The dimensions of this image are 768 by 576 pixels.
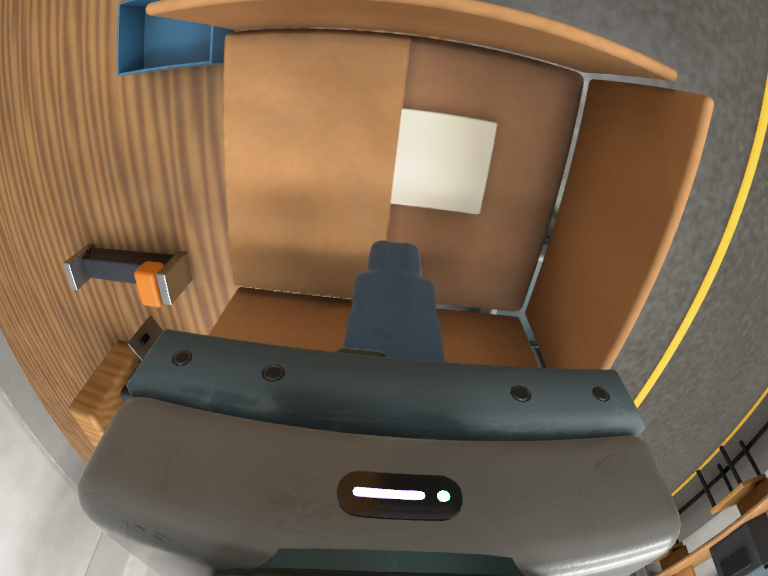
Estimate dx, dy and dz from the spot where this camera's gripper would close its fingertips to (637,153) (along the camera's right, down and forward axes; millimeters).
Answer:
(113, -51, -26)

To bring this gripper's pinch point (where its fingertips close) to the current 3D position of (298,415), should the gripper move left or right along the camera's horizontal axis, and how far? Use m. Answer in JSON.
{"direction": "left", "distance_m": 0.019}

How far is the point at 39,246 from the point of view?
480mm

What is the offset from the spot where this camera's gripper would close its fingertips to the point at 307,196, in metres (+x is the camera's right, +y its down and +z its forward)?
(-0.052, -0.046, 0.062)

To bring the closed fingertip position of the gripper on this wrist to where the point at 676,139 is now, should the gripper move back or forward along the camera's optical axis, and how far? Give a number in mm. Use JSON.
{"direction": "back", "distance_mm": 54}

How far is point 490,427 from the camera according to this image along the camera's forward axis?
64 mm

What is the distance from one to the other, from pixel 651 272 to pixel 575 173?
0.098m

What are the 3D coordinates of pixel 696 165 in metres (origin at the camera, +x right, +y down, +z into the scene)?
(0.119, -0.047, 0.102)

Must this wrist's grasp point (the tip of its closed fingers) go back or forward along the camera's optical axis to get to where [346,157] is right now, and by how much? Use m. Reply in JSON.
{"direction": "forward", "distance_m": 0.048}

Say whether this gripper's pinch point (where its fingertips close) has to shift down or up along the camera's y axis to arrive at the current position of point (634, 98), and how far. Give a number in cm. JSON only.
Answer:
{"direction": "up", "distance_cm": 8.0}

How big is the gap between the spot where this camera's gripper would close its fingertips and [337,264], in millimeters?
93

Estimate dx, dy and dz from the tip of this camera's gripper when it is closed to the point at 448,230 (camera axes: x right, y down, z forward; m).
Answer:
(0.038, -0.026, 0.077)

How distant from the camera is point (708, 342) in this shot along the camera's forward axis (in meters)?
1.486

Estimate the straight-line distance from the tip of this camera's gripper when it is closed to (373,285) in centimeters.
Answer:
4.1

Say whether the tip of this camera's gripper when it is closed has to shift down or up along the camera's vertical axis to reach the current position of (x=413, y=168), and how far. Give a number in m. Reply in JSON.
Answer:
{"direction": "up", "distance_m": 0.060}

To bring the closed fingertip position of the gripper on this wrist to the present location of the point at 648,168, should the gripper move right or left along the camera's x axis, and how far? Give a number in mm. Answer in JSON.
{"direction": "right", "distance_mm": 112}

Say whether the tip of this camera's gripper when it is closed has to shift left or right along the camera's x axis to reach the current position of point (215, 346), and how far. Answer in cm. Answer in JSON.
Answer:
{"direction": "left", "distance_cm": 4.0}

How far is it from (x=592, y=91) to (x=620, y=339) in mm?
144

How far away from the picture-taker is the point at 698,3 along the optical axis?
0.702 metres

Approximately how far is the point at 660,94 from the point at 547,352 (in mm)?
164
